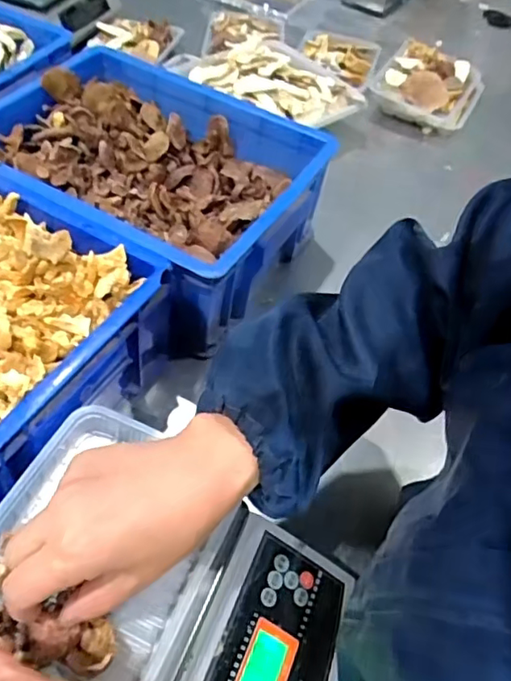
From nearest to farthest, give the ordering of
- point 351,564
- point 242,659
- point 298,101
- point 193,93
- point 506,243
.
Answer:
point 506,243 → point 242,659 → point 351,564 → point 193,93 → point 298,101

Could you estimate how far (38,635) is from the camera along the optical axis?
29.7 cm

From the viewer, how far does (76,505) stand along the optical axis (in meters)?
0.27

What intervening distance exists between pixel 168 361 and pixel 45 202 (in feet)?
0.62

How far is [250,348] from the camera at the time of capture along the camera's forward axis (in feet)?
1.09

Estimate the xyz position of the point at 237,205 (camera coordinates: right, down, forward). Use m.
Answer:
(-0.020, -0.143, 0.603)

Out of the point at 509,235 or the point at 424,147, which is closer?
the point at 509,235

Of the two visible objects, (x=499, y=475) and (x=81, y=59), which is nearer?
(x=499, y=475)

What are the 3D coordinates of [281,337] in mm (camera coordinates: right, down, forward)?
(14, -2, 315)

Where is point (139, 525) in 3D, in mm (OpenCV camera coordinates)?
(-57, 91, 272)

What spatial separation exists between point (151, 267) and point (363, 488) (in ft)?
0.89

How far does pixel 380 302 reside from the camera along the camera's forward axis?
1.131 feet

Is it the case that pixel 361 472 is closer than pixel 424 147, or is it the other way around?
pixel 361 472

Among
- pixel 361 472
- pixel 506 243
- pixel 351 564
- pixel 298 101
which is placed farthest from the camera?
pixel 298 101

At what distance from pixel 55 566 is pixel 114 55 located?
0.65 metres

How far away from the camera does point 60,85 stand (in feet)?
2.17

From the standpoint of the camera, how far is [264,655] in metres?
0.36

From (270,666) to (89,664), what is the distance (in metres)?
0.12

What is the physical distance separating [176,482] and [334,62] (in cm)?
90.2

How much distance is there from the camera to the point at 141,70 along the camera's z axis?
2.304 ft

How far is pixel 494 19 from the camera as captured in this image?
47.56 inches

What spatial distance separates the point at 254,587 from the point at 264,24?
1058mm

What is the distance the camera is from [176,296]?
1.767 ft
